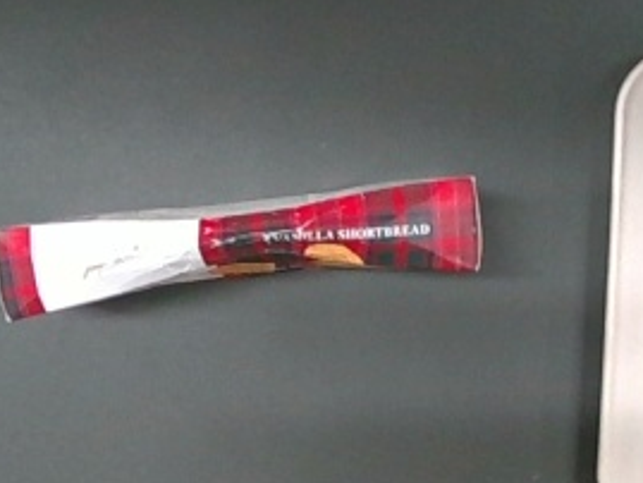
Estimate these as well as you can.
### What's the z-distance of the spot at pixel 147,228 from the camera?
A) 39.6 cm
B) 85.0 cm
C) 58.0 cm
A) 39.6 cm

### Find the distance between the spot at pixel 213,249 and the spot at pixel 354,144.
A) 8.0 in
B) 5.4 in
B) 5.4 in

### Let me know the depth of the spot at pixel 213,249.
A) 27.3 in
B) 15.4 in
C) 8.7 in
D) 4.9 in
B) 15.4 in

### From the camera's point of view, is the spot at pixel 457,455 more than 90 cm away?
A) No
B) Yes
A) No

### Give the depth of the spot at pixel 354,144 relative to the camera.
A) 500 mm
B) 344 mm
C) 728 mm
A) 500 mm

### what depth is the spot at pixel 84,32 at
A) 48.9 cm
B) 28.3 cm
A) 48.9 cm

